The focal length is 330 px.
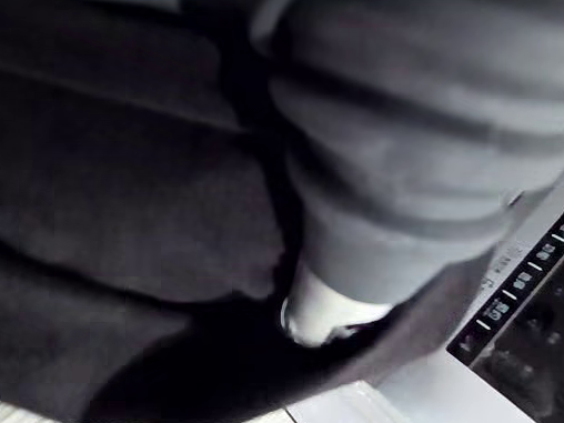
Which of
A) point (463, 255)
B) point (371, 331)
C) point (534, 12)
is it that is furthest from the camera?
point (371, 331)

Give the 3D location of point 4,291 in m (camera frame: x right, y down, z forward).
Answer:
(-0.081, 0.023, 0.095)

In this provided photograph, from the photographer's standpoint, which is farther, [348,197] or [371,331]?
[371,331]

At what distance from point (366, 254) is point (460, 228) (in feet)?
0.06

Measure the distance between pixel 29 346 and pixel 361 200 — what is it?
107mm

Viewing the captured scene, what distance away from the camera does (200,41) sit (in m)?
0.09

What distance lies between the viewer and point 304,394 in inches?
3.76

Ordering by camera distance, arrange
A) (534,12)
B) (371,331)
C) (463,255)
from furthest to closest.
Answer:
1. (371,331)
2. (463,255)
3. (534,12)

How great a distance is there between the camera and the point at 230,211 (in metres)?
0.09

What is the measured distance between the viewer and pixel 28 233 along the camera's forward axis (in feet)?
0.31

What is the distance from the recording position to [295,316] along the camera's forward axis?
9.4cm

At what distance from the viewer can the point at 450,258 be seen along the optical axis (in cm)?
6.8

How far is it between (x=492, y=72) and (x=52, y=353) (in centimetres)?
13.6

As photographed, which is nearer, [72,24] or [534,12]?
[534,12]

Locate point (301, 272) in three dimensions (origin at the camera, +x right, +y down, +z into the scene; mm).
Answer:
(5, 17, 89)

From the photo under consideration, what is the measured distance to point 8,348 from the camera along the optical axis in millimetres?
98

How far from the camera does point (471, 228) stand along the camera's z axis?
6.4cm

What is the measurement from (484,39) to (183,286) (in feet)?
0.30

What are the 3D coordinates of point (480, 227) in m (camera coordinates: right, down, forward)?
(0.037, 0.003, 0.065)

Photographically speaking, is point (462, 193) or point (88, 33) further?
point (88, 33)

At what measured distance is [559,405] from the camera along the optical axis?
0.457 ft

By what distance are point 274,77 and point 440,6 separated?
3.1cm

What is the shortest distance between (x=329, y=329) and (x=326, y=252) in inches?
1.09
